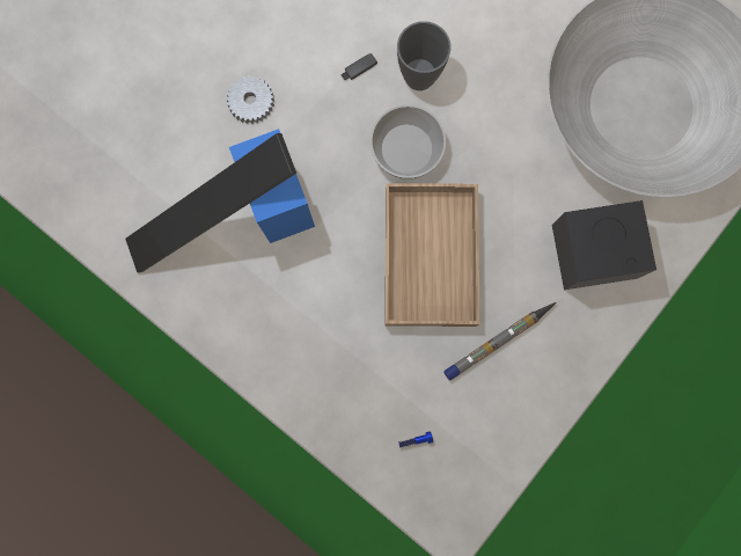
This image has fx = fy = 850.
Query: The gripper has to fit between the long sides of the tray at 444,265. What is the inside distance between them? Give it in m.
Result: 0.092 m
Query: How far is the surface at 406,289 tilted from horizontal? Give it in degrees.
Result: 0 deg
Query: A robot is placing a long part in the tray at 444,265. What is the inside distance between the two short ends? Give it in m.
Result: 0.143 m
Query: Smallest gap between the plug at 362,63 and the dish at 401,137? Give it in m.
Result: 0.063 m
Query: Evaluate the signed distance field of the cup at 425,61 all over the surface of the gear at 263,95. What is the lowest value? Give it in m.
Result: 0.143 m
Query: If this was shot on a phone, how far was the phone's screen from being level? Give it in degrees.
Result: 8 deg
